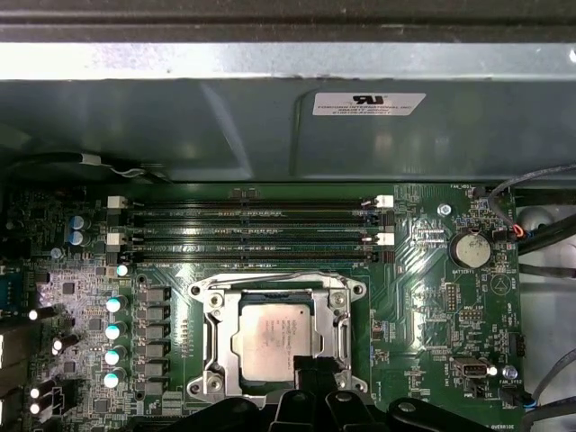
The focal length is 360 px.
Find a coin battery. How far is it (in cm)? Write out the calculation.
Position in the image: (470, 251)
Edge pixels: (449, 251), (491, 251)
Size in the image = 491 - 449 = 42 px
Physical size: about 2.4 cm
Depth = focal length * physical size / size in the image = 360 * 2.4 / 42 = 20.6 cm
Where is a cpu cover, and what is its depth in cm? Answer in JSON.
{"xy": [214, 337], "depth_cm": 20.0}
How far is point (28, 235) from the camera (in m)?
0.209
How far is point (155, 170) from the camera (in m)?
0.200
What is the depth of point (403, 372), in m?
0.204
